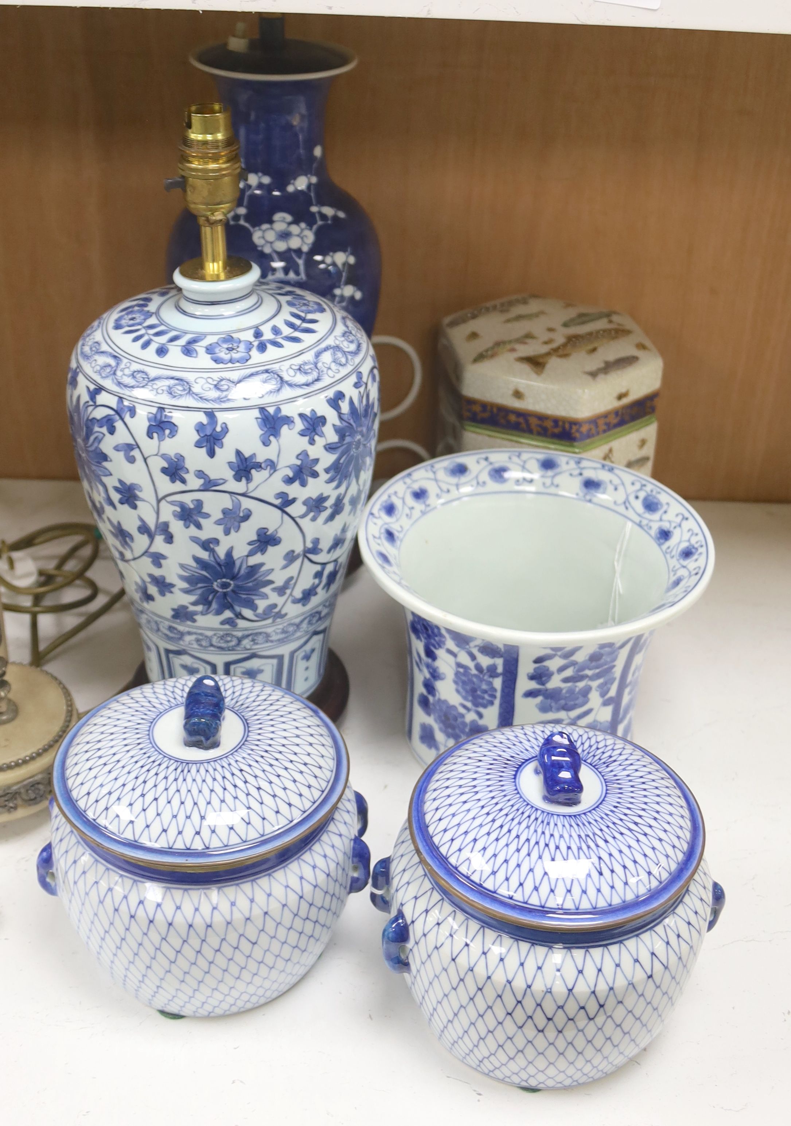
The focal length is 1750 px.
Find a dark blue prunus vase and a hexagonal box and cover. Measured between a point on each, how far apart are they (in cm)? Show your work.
Dark blue prunus vase: pixel (288, 174), depth: about 112.9 cm
Hexagonal box and cover: pixel (548, 379), depth: about 119.5 cm
Offset across the image: about 21.4 cm
Depth offset = 119.5 - 112.9 = 6.6 cm
Straight-line distance = sqrt(offset across the image^2 + depth offset^2) = sqrt(21.4^2 + 6.6^2) = 22.4 cm
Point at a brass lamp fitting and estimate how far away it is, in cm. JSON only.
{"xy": [211, 187], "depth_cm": 100.6}
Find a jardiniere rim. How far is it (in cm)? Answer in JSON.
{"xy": [531, 476], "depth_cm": 117.3}
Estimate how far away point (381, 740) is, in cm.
116.7
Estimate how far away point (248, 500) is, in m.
1.01
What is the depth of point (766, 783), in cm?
113.3
